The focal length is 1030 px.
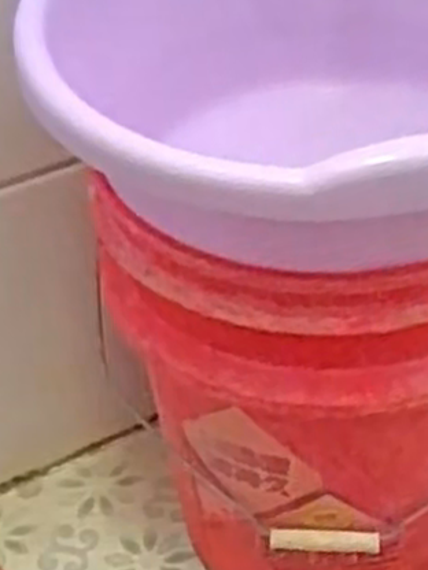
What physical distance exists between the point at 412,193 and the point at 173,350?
0.210m

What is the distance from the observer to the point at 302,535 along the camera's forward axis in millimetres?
706

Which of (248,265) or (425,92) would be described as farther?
(425,92)

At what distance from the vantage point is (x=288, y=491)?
68.3cm

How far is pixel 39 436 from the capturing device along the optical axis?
3.016ft

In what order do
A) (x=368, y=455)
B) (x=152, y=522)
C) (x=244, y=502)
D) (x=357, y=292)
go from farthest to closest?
(x=152, y=522) → (x=244, y=502) → (x=368, y=455) → (x=357, y=292)

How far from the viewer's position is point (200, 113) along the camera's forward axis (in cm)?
78.6

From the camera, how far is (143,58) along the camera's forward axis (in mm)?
724

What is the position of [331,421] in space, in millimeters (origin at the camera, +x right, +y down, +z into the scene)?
(69, 81, 607)

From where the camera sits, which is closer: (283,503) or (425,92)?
(283,503)

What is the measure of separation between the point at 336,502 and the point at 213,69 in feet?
1.053

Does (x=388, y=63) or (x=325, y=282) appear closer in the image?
(x=325, y=282)

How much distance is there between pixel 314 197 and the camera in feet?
1.555

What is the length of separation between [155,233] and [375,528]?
10.50 inches

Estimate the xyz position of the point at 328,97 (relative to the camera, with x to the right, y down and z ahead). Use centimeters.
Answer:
(8.7, -14.0, 78.9)

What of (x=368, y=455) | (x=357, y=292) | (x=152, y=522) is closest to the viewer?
(x=357, y=292)

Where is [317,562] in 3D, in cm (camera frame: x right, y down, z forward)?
(7.5, 20.3, 73.8)

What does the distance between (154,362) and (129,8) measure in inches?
8.88

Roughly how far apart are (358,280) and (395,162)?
0.297ft

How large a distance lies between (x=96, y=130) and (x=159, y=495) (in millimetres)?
490

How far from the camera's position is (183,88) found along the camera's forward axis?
0.762 metres

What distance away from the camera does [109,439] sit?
37.85 inches

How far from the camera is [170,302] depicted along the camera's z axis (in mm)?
612
